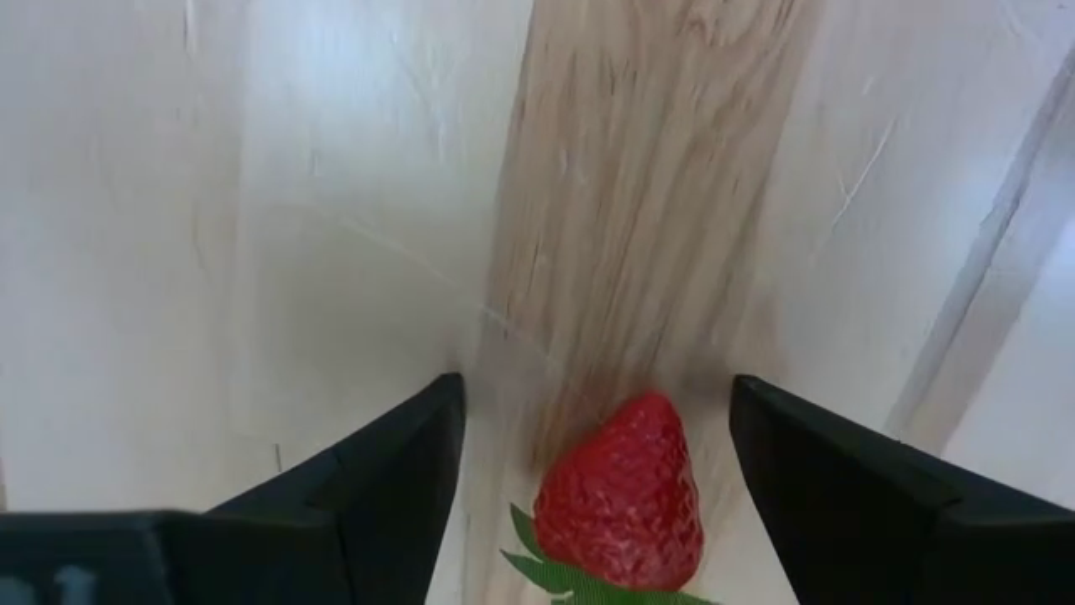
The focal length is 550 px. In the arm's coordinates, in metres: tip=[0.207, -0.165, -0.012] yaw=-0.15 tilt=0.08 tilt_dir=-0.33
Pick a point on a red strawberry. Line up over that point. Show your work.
Red strawberry: at (622, 496)
Where the gripper would land: (593, 403)
Error right in the image ≈ 0.004 m
Error up in the image ≈ -0.012 m
Image right, in the arm's axes = (cos(yaw), sin(yaw)) = (cos(-0.15), sin(-0.15)) = (0.989, -0.149)
Image up, in the arm's axes = (-sin(yaw), cos(yaw)) = (0.149, 0.989)
Move = error right × image right + error up × image up = 0.004 × (0.989, -0.149) + (-0.012) × (0.149, 0.989) = (0.002, -0.012) m
New position = tip + move = (0.207, -0.165) + (0.002, -0.012) = (0.209, -0.177) m
Length of the move = √(0.002² + (-0.012)²) = 0.012 m
Lined up before moving (within 0.02 m)? 0.012 < 0.02, so yes
